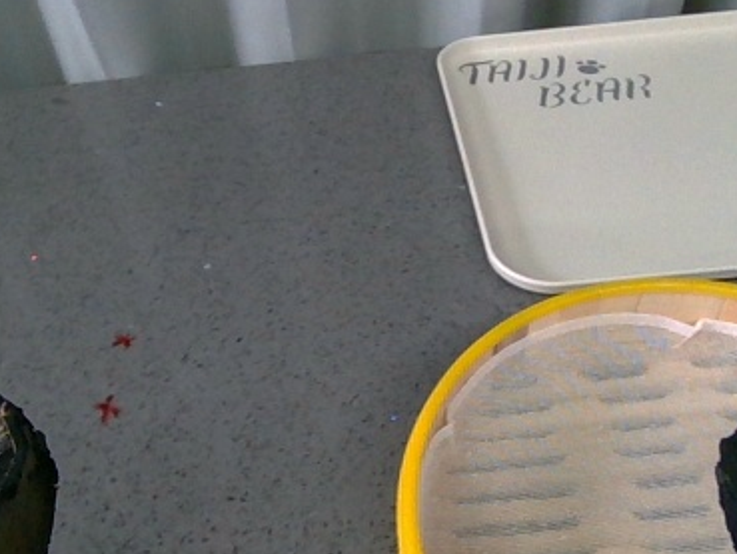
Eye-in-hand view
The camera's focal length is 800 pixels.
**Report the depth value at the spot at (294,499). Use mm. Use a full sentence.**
From where the picture was taken, the spot at (294,499) is about 360 millimetres away.

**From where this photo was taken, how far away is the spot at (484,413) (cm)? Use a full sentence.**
The spot at (484,413) has a depth from the camera of 34.0 centimetres.

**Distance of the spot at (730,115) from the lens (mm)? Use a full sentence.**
In camera coordinates, the spot at (730,115) has a depth of 568 millimetres.

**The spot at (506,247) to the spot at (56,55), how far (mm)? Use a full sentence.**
distance from the spot at (506,247) to the spot at (56,55) is roughly 408 millimetres

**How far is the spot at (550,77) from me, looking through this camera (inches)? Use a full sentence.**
Relative to the camera, the spot at (550,77) sits at a depth of 24.5 inches.

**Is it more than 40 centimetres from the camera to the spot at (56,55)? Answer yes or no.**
yes

